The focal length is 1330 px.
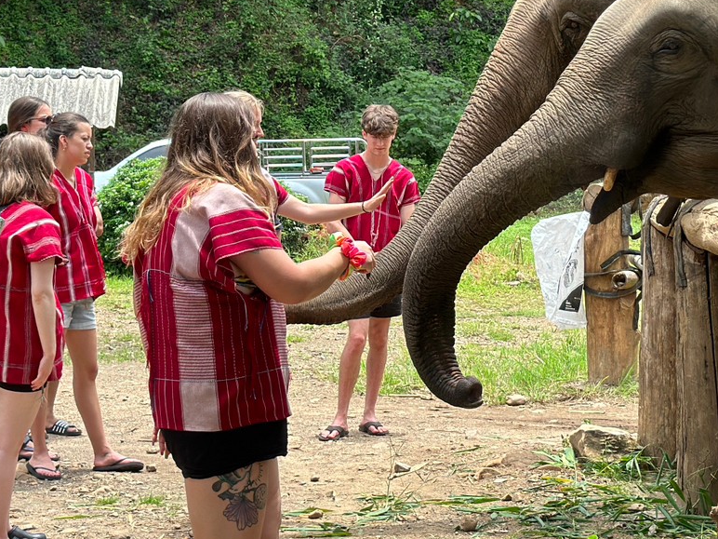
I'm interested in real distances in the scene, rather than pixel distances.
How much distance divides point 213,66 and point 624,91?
905 inches

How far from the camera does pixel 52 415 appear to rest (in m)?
7.78

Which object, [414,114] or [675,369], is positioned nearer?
[675,369]

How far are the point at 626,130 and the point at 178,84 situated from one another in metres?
22.7

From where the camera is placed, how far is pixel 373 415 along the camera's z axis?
26.2ft

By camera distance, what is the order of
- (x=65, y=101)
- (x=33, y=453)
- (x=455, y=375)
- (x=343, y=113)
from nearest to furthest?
(x=455, y=375) < (x=33, y=453) < (x=65, y=101) < (x=343, y=113)

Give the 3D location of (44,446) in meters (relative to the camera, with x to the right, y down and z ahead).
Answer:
(-1.62, 0.91, 6.83)

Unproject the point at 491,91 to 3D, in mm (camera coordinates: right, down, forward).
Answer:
(527, -708, 5296)

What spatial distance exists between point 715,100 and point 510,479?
296 centimetres

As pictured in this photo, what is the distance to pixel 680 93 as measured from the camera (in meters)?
4.15

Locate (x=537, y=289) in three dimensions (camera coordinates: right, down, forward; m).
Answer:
(1.95, 0.22, 14.72)

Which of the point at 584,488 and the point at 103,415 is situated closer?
the point at 584,488

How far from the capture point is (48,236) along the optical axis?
17.8 feet

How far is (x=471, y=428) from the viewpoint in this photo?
8105mm

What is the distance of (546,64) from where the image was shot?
5.32 metres

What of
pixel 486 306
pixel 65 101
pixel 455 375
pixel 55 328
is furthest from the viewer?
pixel 65 101

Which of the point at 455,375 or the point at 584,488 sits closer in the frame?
the point at 455,375

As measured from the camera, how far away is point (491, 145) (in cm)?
523

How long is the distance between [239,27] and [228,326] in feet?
78.8

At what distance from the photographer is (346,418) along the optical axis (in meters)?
7.86

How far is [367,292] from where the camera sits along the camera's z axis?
193 inches

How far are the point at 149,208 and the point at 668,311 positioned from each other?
337cm

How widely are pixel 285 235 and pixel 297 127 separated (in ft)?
35.7
